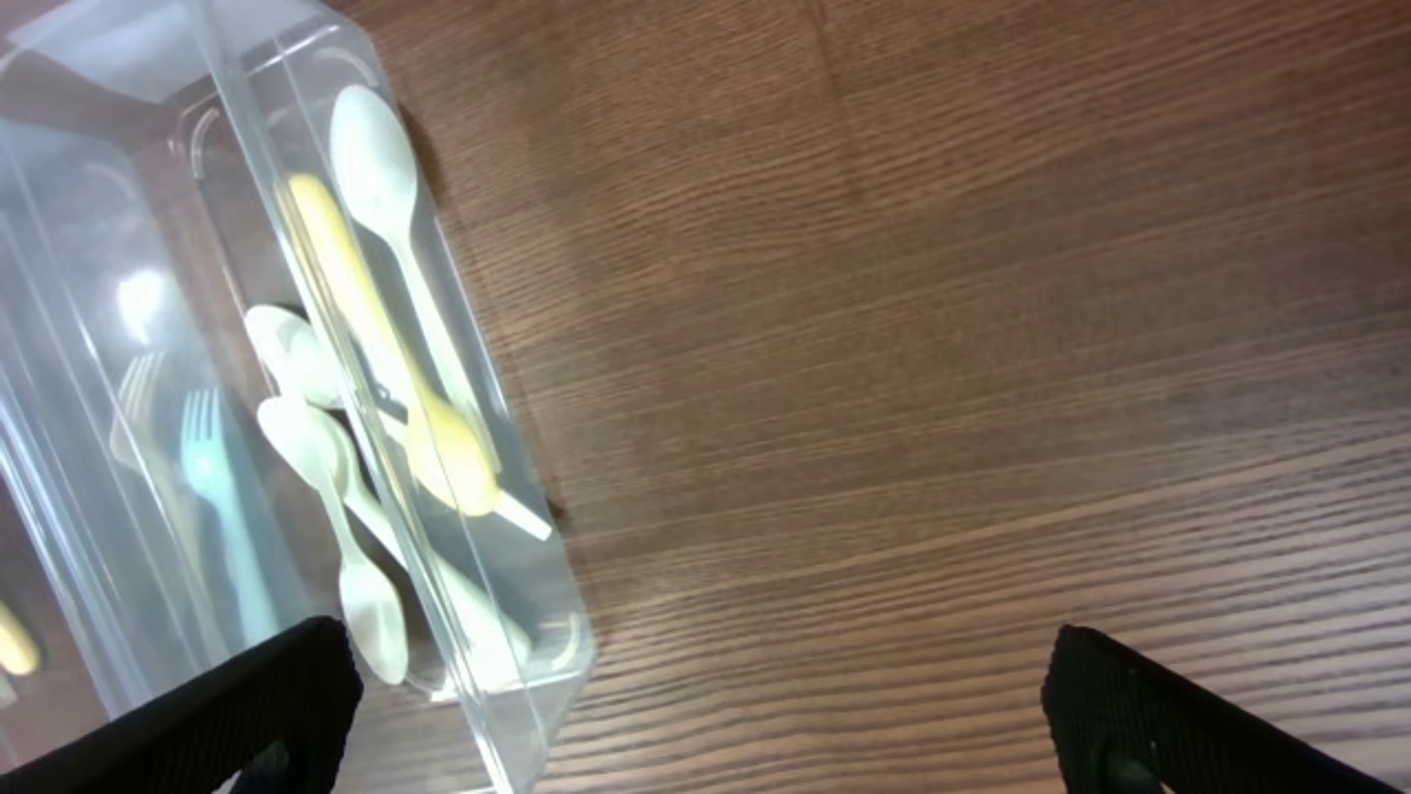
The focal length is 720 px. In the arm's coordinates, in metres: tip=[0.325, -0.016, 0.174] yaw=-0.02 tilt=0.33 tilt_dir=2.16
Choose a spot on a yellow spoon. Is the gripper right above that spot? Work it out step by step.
Yellow spoon: at (448, 462)
Spot straight below the gripper: (793, 408)
Gap right in the picture ≈ -0.140 m
Gap up in the picture ≈ -0.025 m
Picture right, in the arm's axes = (cos(yaw), sin(yaw)) = (cos(-0.02), sin(-0.02)) = (1.000, -0.020)
Picture up, in the arm's axes = (-sin(yaw), cos(yaw)) = (0.020, 1.000)
Move = gap right · picture right + gap up · picture up = -0.140 · (1.000, -0.020) + (-0.025) · (0.020, 1.000) = (-0.141, -0.022) m
Target = tip + move = (0.325, -0.016) + (-0.141, -0.022) = (0.184, -0.038) m
Length of the move = √((-0.141)² + (-0.022)²) = 0.143 m
Lined up (within 0.02 m)? 0.143 ≥ 0.02, so no
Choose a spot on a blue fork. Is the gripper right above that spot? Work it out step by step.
Blue fork: at (208, 473)
Spot straight below the gripper: (793, 408)
Gap right in the picture ≈ -0.277 m
Gap up in the picture ≈ -0.043 m
Picture right, in the arm's axes = (cos(yaw), sin(yaw)) = (cos(-0.02), sin(-0.02)) = (1.000, -0.020)
Picture up, in the arm's axes = (-sin(yaw), cos(yaw)) = (0.020, 1.000)
Move = gap right · picture right + gap up · picture up = -0.277 · (1.000, -0.020) + (-0.043) · (0.020, 1.000) = (-0.278, -0.037) m
Target = tip + move = (0.325, -0.016) + (-0.278, -0.037) = (0.047, -0.053) m
Length of the move = √((-0.278)² + (-0.037)²) = 0.280 m
Lined up (within 0.02 m)? 0.280 ≥ 0.02, so no
